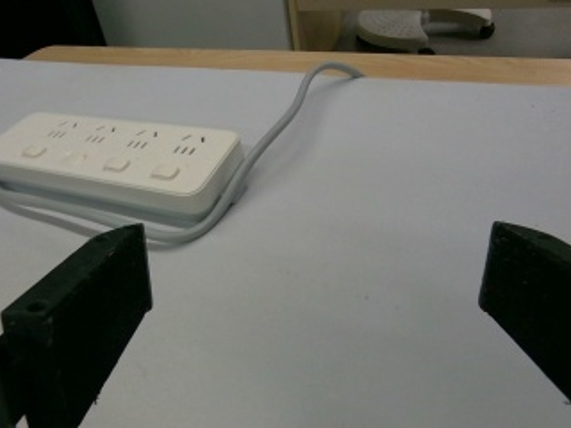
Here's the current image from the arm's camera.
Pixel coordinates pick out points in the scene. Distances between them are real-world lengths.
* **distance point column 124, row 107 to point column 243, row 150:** 0.164 metres
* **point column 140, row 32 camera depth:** 1.560 metres
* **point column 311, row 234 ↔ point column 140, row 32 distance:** 1.637 metres
